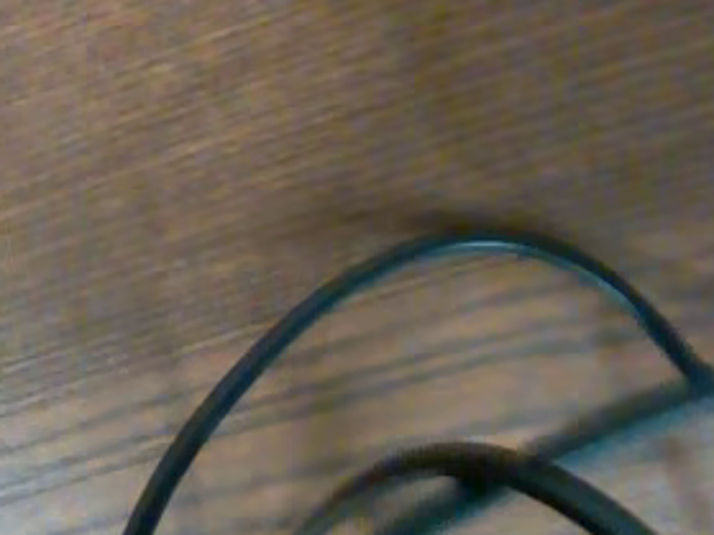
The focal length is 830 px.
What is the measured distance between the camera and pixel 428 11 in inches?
4.90

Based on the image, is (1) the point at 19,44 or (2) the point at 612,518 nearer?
(1) the point at 19,44

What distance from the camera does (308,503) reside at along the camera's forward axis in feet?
0.44

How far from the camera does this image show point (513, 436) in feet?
0.45

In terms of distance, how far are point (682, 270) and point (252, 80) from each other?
0.237ft

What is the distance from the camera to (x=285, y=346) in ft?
0.43

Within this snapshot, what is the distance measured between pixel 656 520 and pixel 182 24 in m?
0.11

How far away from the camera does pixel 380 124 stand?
0.13m

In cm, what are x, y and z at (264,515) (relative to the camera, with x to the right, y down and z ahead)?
(-1.5, 4.1, 13.5)

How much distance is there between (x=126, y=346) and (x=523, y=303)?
0.205 ft

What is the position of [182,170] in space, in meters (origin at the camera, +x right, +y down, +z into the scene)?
(-0.026, -0.015, 0.124)

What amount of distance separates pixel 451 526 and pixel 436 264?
1.74 inches

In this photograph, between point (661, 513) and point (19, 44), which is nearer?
point (19, 44)

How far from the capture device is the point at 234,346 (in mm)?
129

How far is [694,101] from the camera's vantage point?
13.1 centimetres

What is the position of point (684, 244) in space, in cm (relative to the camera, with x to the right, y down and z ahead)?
(5.0, -0.3, 13.5)

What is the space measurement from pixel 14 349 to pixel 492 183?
7.8cm

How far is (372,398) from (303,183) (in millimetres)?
36

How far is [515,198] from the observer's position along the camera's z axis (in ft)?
0.43

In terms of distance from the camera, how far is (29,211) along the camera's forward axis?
4.80 inches
